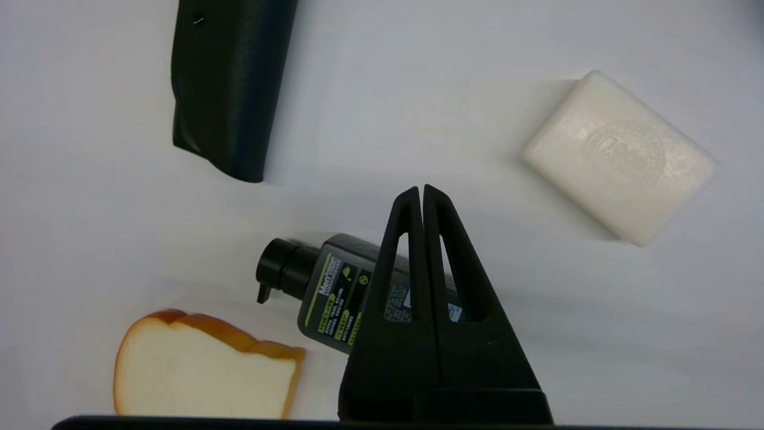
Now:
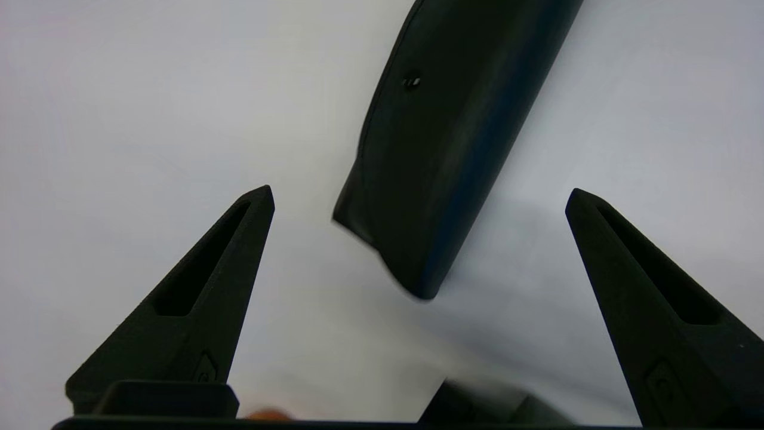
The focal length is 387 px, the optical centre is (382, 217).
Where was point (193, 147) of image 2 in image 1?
[44, 118]
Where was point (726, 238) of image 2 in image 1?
[448, 114]
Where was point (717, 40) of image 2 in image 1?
out of view
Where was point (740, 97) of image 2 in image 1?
[442, 19]
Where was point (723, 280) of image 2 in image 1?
[449, 142]
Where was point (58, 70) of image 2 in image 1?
out of view
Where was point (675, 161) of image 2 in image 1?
[414, 68]
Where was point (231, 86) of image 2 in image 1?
[68, 57]
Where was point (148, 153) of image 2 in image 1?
out of view
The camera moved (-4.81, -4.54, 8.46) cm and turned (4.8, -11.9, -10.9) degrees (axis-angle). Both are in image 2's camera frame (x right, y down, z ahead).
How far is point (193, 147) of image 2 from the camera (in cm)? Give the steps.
In image 1: (44, 118)
Lens distortion: small
With the camera's turn undone = (44, 118) rotated by (-4.8, 11.9, 10.9) degrees = (187, 117)
Shift in y = 117 - 147 = -30 px
Pixels from centre = 117 - 217 = -100 px
Depth = (focal length × move down - pixels from centre × move ahead) / shift = (387 × (-4.54) - (-100) × 8.46) / (-30) = (-1756.98 - (-846)) / (-30) = -910.98 / (-30) = 30.4 cm
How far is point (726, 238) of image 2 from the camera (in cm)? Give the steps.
In image 1: (448, 114)
Lens distortion: small
With the camera's turn undone = (448, 114) rotated by (-4.8, 11.9, 10.9) degrees = (549, 165)
Shift in x = 549 - 726 = -177 px
Pixels from centre = 549 - 382 = 167 px
Depth = (focal length × move right - pixels from centre × move ahead) / shift = (387 × (-4.81) - 167 × 8.46) / (-177) = (-1861.47 - 1412.82) / (-177) = -3274.29 / (-177) = 18.5 cm
